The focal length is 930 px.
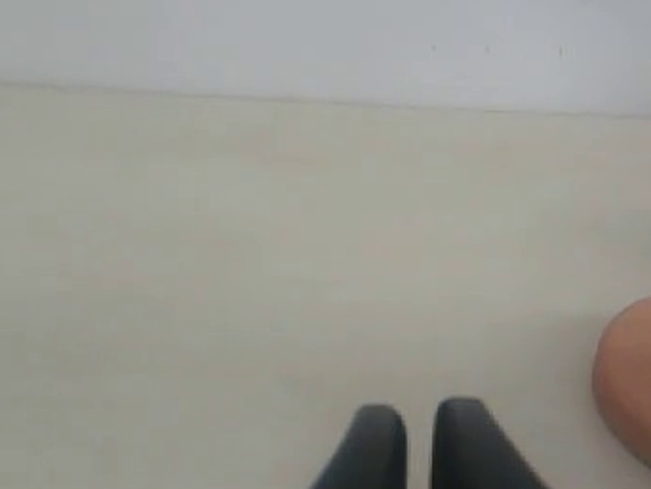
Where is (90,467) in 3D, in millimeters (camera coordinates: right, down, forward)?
(-86, 82, 356)

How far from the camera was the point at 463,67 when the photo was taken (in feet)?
2.146

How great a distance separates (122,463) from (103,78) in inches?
14.89

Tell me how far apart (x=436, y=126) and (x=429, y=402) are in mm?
296

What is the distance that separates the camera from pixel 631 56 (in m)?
0.643

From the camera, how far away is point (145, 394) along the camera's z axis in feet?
1.281

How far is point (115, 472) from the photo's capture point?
0.353 m

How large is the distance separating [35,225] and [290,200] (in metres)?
0.135

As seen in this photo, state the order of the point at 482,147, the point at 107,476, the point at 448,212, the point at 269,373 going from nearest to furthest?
the point at 107,476, the point at 269,373, the point at 448,212, the point at 482,147

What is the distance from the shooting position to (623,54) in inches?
25.31

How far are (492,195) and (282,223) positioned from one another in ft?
0.426

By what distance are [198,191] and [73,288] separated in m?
0.113

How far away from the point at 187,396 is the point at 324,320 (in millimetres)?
77

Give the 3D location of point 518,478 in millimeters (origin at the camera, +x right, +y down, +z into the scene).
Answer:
(20, 24, 93)

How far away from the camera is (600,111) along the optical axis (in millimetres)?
668

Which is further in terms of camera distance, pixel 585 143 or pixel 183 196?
pixel 585 143

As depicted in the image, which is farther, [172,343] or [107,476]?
[172,343]

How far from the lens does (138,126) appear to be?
0.623m

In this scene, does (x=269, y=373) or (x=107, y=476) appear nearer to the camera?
(x=107, y=476)

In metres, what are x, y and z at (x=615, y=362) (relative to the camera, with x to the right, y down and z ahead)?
(0.120, 0.049, 0.379)

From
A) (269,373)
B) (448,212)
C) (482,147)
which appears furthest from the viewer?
(482,147)

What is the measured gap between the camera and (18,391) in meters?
0.393

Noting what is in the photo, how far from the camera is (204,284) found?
1.515ft
